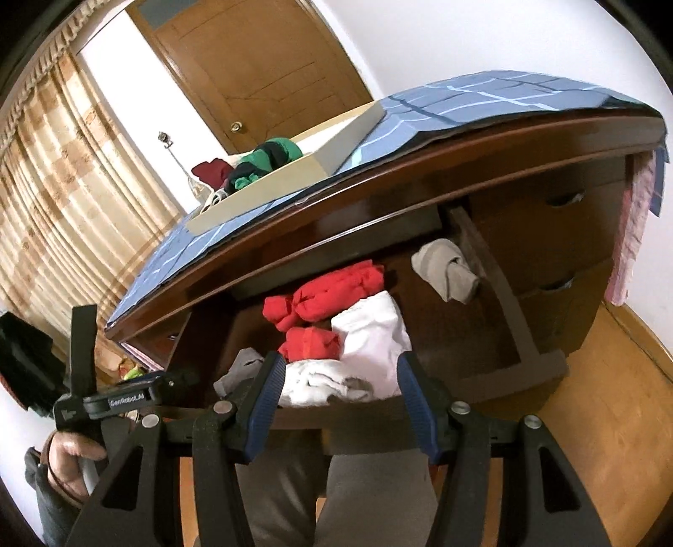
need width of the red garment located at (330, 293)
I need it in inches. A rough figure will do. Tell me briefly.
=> 2 inches or so.
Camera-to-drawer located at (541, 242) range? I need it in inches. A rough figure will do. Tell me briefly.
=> Estimated at 11 inches.
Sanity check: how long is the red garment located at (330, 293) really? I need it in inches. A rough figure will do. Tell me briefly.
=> Estimated 6 inches.
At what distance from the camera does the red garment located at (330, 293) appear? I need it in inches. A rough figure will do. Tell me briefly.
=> Close to 11 inches.
